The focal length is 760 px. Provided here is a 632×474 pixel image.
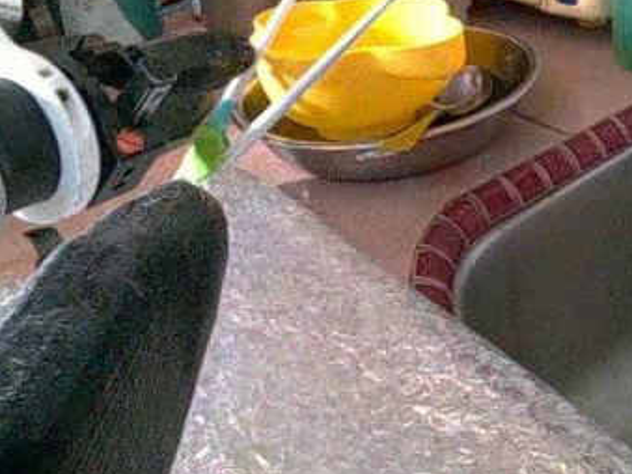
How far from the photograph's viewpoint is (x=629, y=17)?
0.39 metres

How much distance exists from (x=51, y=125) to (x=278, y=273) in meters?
0.10

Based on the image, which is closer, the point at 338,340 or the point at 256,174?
the point at 338,340

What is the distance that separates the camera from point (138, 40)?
585 mm

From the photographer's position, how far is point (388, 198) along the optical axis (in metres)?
0.35

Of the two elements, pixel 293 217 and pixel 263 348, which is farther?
pixel 293 217

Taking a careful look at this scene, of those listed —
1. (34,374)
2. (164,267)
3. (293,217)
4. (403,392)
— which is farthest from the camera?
(293,217)

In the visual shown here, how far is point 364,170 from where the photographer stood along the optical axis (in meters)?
0.35

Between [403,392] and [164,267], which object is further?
[403,392]

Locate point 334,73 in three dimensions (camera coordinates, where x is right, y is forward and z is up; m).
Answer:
(0.009, 0.358, 0.078)

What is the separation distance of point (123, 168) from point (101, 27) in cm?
30.9

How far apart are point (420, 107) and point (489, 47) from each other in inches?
3.37

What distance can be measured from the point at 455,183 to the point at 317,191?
0.07 meters

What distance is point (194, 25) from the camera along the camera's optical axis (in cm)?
62.4

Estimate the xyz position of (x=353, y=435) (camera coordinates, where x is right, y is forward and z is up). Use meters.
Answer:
(0.011, 0.211, -0.053)

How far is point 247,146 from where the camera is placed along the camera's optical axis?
0.34 m

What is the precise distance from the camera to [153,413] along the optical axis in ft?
0.25

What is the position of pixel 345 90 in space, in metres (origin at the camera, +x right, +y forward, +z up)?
(0.014, 0.360, 0.070)

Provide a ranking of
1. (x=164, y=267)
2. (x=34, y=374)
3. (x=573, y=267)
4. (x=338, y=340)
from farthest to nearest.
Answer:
(x=573, y=267) > (x=338, y=340) > (x=164, y=267) > (x=34, y=374)

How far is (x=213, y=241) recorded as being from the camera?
10.0 centimetres

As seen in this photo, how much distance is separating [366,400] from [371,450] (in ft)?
0.06

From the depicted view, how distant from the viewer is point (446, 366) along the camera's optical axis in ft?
0.73

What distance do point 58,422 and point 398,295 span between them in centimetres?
20.0
